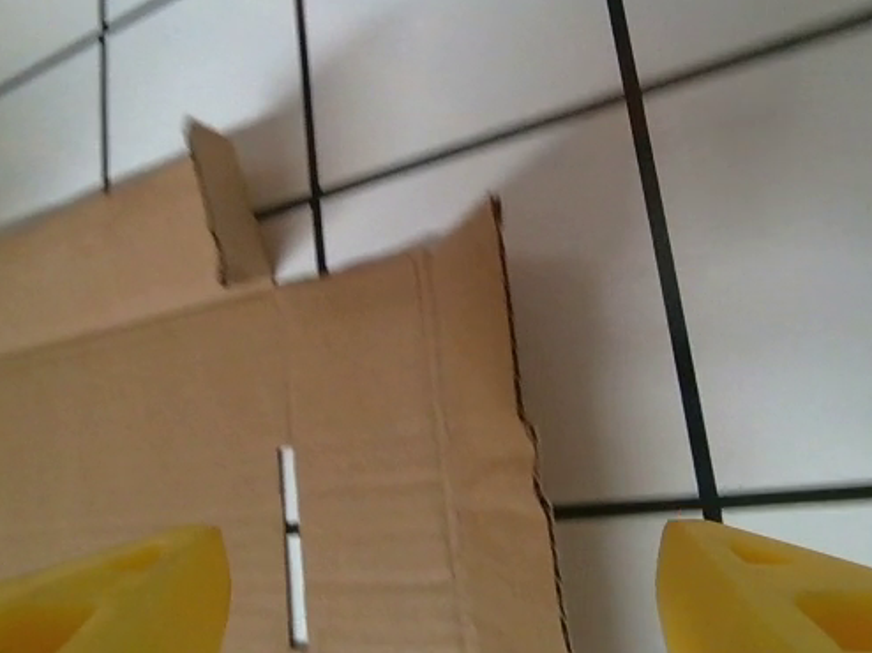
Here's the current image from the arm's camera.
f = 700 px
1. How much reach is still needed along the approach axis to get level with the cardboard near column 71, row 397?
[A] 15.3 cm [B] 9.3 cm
A
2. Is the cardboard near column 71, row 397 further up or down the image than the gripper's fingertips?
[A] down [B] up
B
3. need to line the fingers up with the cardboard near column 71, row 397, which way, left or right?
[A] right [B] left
B
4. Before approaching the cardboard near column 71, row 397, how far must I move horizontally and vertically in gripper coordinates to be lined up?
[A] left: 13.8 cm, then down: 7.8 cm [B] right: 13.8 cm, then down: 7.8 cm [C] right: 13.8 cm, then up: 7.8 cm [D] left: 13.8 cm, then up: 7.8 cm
A
